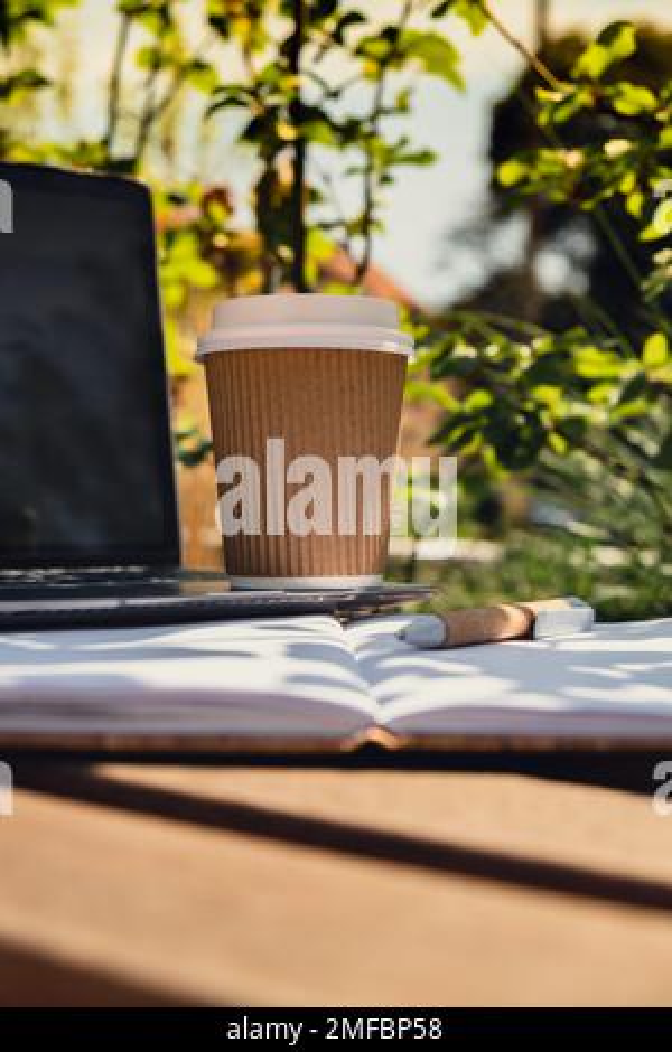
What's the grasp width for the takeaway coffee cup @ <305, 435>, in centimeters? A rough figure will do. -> 8 cm.
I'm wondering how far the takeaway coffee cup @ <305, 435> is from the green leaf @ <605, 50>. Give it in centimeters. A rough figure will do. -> 31 cm.
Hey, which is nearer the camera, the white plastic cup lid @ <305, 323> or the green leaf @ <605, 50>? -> The white plastic cup lid.
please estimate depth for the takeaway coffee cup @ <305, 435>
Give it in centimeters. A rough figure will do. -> 82 cm.
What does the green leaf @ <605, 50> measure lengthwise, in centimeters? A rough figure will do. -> 4 cm.
